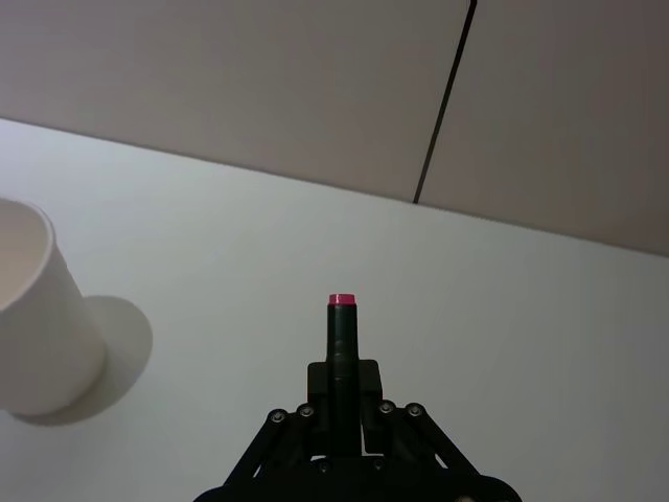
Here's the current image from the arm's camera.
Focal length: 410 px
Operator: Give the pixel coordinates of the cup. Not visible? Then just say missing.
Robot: column 31, row 315
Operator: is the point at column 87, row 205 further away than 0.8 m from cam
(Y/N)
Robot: N
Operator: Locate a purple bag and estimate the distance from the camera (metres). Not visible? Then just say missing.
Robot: missing
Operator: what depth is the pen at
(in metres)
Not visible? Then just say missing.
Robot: approx. 0.159 m
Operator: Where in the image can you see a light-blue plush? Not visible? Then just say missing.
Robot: missing
